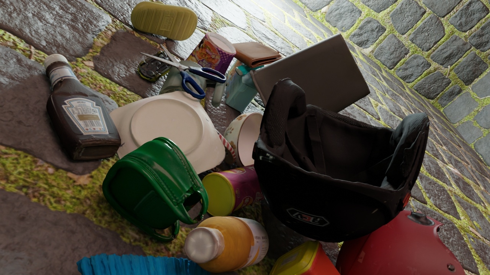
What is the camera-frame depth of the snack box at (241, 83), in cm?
90.4
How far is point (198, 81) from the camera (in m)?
0.655
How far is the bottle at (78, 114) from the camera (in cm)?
52.9
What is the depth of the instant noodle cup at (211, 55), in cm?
86.7
